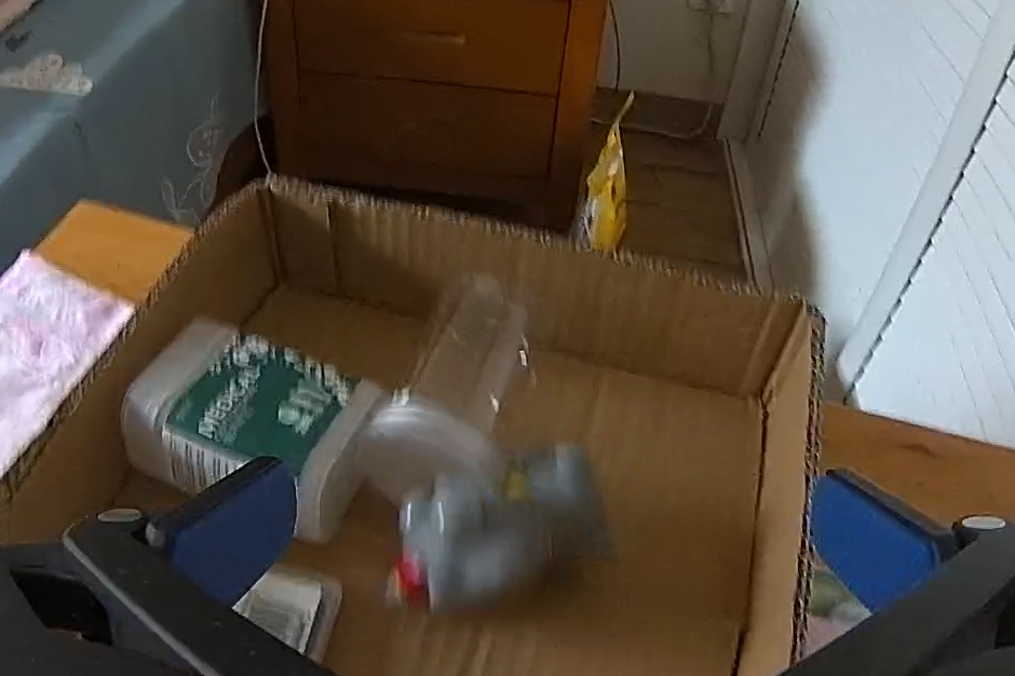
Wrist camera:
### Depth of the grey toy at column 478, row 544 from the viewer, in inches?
It's 9.5in away.

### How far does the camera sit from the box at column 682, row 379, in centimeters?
Somewhere near 35.9cm.

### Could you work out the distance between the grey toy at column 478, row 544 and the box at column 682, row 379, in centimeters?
Close to 14.8cm.

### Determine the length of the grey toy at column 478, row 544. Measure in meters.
I'd say 0.069m.

